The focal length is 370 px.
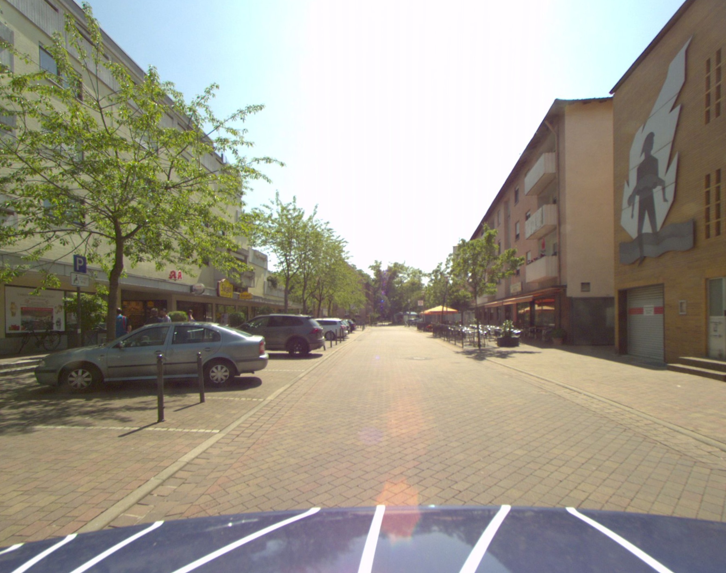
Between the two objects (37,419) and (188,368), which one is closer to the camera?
(37,419)

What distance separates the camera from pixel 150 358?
7.72 meters

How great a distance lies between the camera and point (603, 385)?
26.8 feet

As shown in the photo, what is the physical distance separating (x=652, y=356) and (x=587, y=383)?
532 centimetres

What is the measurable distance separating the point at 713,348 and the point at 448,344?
14.0 meters

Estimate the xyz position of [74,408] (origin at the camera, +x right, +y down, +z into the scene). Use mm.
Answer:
(-5265, 2254, 6877)

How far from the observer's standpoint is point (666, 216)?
35.6 ft

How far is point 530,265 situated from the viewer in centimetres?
2263

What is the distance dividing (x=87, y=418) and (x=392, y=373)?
7029mm

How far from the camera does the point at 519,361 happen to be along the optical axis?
1321 centimetres

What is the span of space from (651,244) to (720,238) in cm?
260

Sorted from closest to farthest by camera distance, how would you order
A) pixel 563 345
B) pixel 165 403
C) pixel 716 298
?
pixel 165 403
pixel 716 298
pixel 563 345

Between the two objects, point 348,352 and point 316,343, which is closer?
point 316,343

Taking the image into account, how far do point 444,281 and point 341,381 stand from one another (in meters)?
23.9

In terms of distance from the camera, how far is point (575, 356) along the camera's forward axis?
14.1m

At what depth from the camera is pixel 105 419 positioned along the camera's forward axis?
20.0 ft

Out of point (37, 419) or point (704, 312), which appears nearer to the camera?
point (37, 419)

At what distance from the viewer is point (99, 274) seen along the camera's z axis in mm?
14629

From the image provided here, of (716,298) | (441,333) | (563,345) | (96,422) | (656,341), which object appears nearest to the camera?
(96,422)

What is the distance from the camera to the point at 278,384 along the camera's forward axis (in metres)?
9.26

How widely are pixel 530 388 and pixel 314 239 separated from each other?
20.9m

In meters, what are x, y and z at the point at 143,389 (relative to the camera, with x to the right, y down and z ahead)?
(-4.99, 2.39, 8.53)

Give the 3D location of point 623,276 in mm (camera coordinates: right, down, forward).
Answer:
(9585, -347, 13204)
